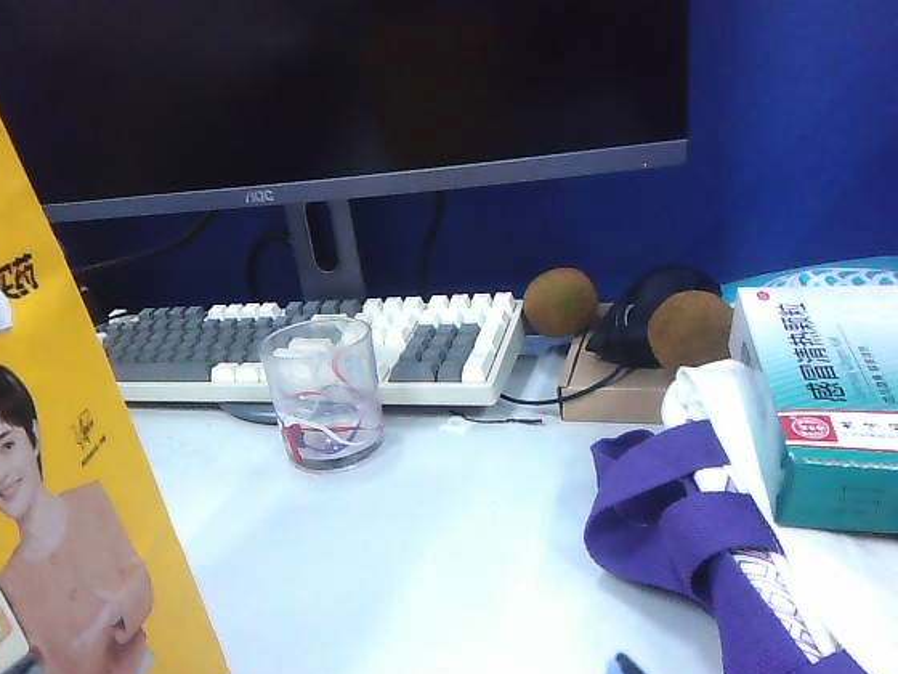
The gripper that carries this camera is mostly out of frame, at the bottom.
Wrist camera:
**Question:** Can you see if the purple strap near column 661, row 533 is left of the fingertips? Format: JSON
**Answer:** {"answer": false}

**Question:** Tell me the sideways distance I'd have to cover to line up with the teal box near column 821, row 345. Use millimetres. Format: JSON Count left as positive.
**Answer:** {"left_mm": -203}

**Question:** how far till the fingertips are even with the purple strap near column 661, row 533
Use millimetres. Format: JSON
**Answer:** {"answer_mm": 192}

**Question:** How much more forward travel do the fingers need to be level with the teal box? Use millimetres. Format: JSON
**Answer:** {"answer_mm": 242}

